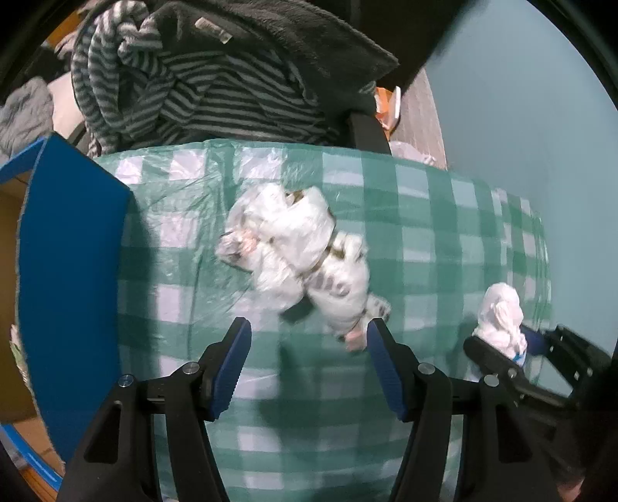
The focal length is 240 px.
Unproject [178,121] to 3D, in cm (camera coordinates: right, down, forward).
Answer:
(-22.7, -24.3, 31.9)

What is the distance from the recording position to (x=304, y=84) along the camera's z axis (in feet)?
0.89

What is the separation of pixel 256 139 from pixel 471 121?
532mm

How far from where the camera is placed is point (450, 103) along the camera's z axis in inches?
19.41

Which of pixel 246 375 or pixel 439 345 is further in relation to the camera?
pixel 439 345

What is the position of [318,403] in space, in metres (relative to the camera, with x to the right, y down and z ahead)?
(0.009, 0.118, 0.170)

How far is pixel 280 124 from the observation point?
1.166 feet

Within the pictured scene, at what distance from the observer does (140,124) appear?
279 mm

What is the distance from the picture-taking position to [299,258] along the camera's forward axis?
14.3 cm

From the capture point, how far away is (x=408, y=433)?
174 millimetres

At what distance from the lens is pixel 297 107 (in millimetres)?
324

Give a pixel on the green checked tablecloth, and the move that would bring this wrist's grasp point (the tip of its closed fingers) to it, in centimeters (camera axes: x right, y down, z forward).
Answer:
[425, 232], offset (10.8, -6.0, 6.7)

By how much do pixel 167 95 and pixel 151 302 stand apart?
349 mm

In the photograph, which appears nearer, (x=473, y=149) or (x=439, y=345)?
(x=439, y=345)

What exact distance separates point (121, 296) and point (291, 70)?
1.139 ft

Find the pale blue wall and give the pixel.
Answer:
[522,97]

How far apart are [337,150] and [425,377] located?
0.19 metres

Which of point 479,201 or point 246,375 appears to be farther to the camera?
point 479,201

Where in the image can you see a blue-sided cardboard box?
[73,270]

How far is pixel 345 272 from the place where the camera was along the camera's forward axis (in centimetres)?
14.2
